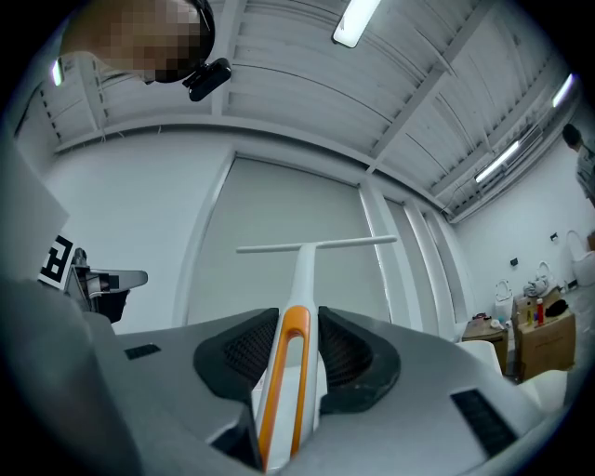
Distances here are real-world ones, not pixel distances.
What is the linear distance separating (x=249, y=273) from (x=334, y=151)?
1.70 metres

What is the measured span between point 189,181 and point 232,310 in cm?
88.2

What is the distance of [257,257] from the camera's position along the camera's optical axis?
87.1 cm

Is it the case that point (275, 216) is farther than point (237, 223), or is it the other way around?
point (275, 216)

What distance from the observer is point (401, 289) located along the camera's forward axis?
994mm

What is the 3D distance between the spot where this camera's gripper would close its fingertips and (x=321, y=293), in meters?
0.87

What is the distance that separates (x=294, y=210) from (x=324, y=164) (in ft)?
2.40

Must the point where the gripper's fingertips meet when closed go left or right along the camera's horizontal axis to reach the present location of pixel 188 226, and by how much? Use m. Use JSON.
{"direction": "left", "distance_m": 0.600}

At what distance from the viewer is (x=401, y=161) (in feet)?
5.27

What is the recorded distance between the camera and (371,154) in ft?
4.98

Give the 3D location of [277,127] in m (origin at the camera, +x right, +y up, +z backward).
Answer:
(-0.197, 1.070, -1.149)

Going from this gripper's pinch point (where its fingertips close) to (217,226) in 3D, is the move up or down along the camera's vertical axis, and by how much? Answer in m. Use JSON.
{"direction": "up", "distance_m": 0.132}

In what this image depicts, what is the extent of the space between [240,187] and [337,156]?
119.3 centimetres

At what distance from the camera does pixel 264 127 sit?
1.13m

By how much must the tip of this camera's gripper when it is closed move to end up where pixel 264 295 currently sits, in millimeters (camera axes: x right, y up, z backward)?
(-188, -282, -671)

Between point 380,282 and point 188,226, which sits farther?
point 380,282

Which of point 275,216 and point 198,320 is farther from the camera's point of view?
point 275,216

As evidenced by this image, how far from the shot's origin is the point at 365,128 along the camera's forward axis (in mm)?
1287

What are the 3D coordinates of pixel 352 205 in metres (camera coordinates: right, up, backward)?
(0.606, 0.355, -1.466)

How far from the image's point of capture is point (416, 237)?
1679 millimetres

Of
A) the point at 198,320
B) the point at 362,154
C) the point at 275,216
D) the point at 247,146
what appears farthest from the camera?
the point at 362,154

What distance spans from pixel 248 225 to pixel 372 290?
1.10 m

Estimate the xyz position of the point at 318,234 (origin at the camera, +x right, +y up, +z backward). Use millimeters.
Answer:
(165, 27, -1116)

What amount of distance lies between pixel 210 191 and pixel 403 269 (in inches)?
65.54

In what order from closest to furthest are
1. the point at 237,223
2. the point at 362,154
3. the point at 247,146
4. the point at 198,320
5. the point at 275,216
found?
the point at 198,320 → the point at 237,223 → the point at 275,216 → the point at 247,146 → the point at 362,154

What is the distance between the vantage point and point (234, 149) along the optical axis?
1.20 metres

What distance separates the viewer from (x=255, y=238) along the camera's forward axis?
924 millimetres
